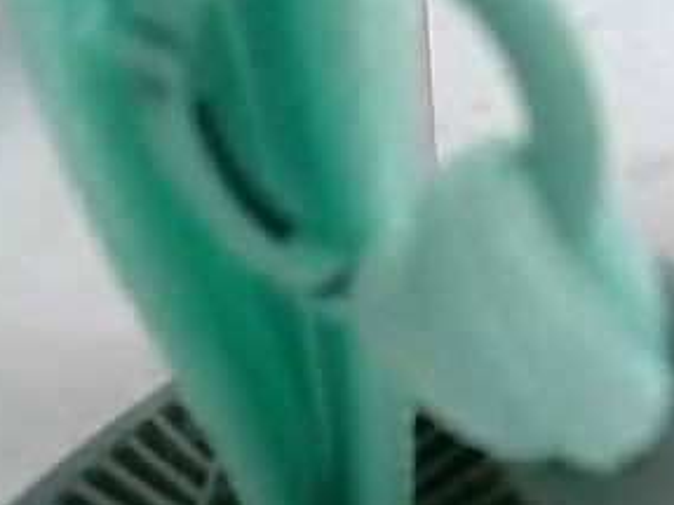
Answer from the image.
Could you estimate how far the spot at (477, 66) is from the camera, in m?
~0.344 m

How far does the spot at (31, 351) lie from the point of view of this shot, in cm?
~29.3 cm

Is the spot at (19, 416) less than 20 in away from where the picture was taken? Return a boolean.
true

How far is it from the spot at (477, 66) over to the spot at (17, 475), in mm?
~185 mm

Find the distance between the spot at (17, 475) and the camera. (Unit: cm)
~26.8 cm

